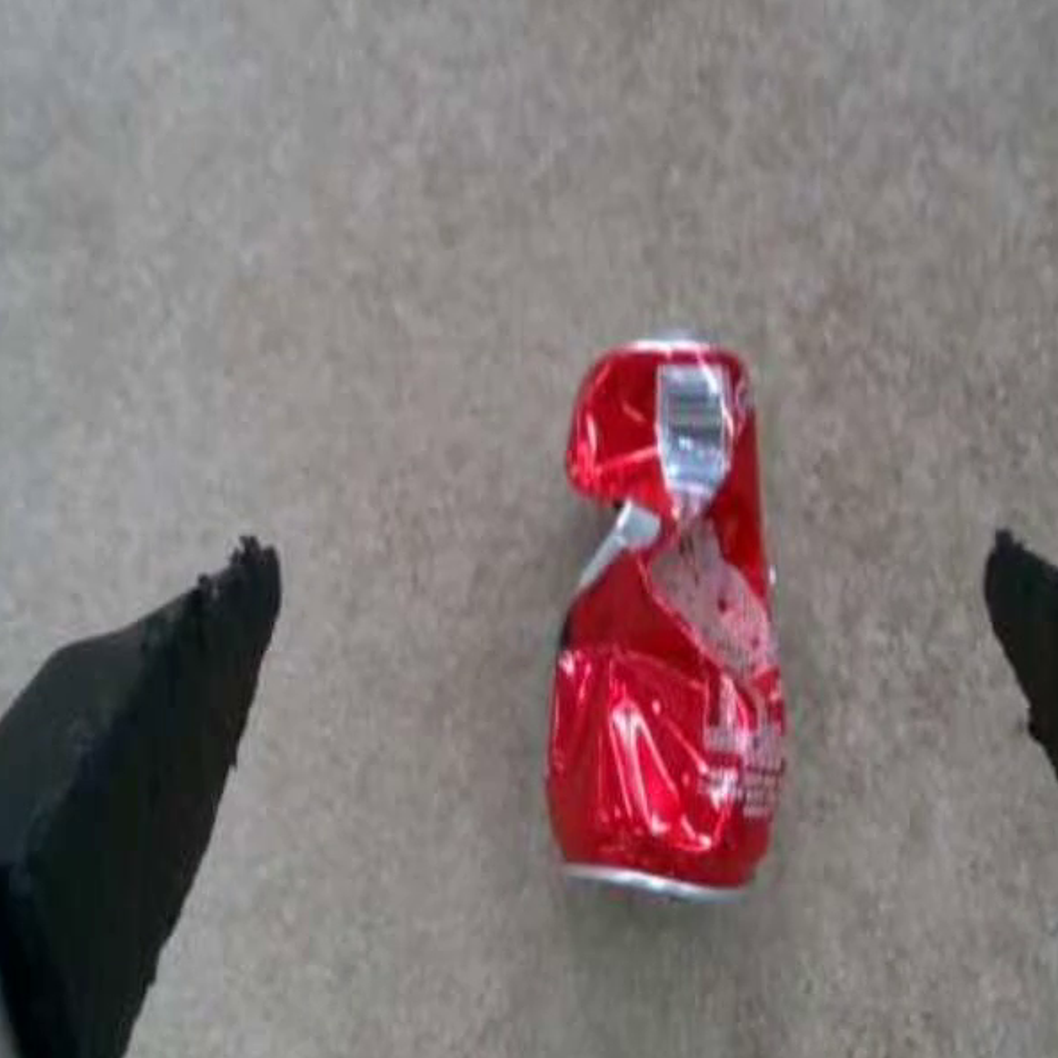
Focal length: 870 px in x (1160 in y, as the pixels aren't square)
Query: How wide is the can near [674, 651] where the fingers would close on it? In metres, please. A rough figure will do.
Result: about 0.06m
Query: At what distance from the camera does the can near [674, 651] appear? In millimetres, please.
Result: about 220mm
